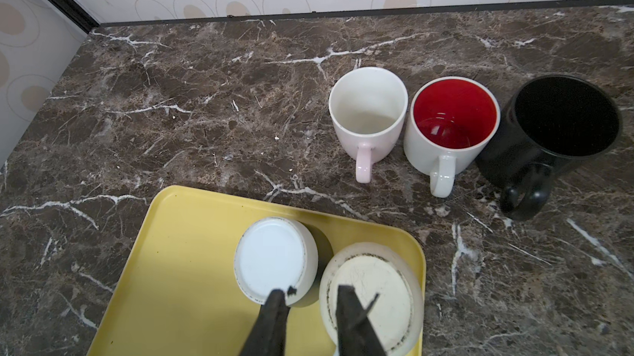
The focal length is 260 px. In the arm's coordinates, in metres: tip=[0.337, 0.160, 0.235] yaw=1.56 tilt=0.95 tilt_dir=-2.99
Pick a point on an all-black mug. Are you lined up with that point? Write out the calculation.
All-black mug: at (561, 118)
Going straight down, the gripper lands at: (353, 293)
Gap right in the picture ≈ 0.229 m
Gap up in the picture ≈ 0.151 m
Picture right, in the arm's axes = (cos(yaw), sin(yaw)) = (cos(1.56), sin(1.56)) = (0.011, 1.000)
Picture up, in the arm's axes = (-sin(yaw), cos(yaw)) = (-1.000, 0.011)
Move = gap right · picture right + gap up · picture up = 0.229 · (0.011, 1.000) + 0.151 · (-1.000, 0.011) = (-0.148, 0.231) m
Target = tip + move = (0.337, 0.160) + (-0.148, 0.231) = (0.189, 0.391) m
Length of the move = √((-0.148)² + 0.231²) = 0.274 m
Lined up (within 0.02 m)? 0.274 ≥ 0.02, so no
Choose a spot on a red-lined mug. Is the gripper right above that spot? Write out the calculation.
Red-lined mug: at (452, 125)
Going straight down, the gripper lands at: (353, 293)
Gap right in the picture ≈ 0.142 m
Gap up in the picture ≈ 0.181 m
Picture right, in the arm's axes = (cos(yaw), sin(yaw)) = (cos(1.56), sin(1.56)) = (0.011, 1.000)
Picture up, in the arm's axes = (-sin(yaw), cos(yaw)) = (-1.000, 0.011)
Move = gap right · picture right + gap up · picture up = 0.142 · (0.011, 1.000) + 0.181 · (-1.000, 0.011) = (-0.179, 0.144) m
Target = tip + move = (0.337, 0.160) + (-0.179, 0.144) = (0.158, 0.304) m
Length of the move = √((-0.179)² + 0.144²) = 0.230 m
Lined up (within 0.02 m)? 0.230 ≥ 0.02, so no
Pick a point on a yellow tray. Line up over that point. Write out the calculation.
Yellow tray: at (179, 317)
Going straight down, the gripper lands at: (353, 293)
Gap right in the picture ≈ -0.220 m
Gap up in the picture ≈ -0.024 m
Picture right, in the arm's axes = (cos(yaw), sin(yaw)) = (cos(1.56), sin(1.56)) = (0.011, 1.000)
Picture up, in the arm's axes = (-sin(yaw), cos(yaw)) = (-1.000, 0.011)
Move = gap right · picture right + gap up · picture up = -0.220 · (0.011, 1.000) + (-0.024) · (-1.000, 0.011) = (0.022, -0.220) m
Target = tip + move = (0.337, 0.160) + (0.022, -0.220) = (0.359, -0.060) m
Length of the move = √(0.022² + (-0.220)²) = 0.221 m
Lined up before moving (within 0.02 m)? 0.221 ≥ 0.02, so no
